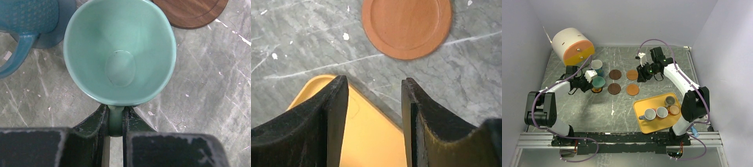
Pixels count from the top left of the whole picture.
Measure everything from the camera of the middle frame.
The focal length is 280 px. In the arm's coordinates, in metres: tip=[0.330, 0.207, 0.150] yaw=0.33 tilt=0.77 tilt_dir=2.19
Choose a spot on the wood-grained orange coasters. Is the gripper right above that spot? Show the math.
Wood-grained orange coasters: at (408, 12)
Where the gripper would land: (418, 46)
Error right in the picture ≈ -0.012 m
Error up in the picture ≈ 0.034 m
Picture right, in the arm's axes = (cos(yaw), sin(yaw)) = (cos(0.33), sin(0.33)) = (0.946, 0.324)
Picture up, in the arm's axes = (-sin(yaw), cos(yaw)) = (-0.324, 0.946)
Move = error right · picture right + error up · picture up = -0.012 · (0.946, 0.324) + 0.034 · (-0.324, 0.946) = (-0.022, 0.028) m
Goal = tip + move = (0.330, 0.207) + (-0.022, 0.028) = (0.308, 0.235) m
Length of the move = √((-0.022)² + 0.028²) = 0.036 m
Lined up (within 0.02 m)? 0.036 ≥ 0.02, so no
